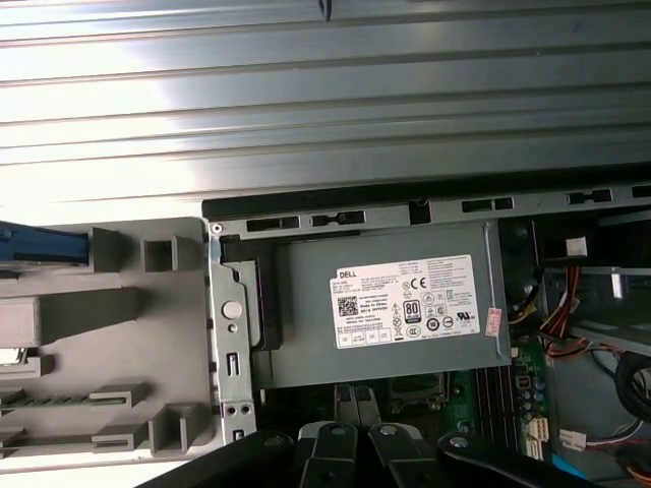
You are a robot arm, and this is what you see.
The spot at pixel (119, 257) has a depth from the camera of 36.4 cm.
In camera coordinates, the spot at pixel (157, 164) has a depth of 37.6 cm.
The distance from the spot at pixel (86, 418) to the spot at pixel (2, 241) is 19.8 cm.
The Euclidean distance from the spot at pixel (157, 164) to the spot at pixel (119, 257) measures 9.3 cm.
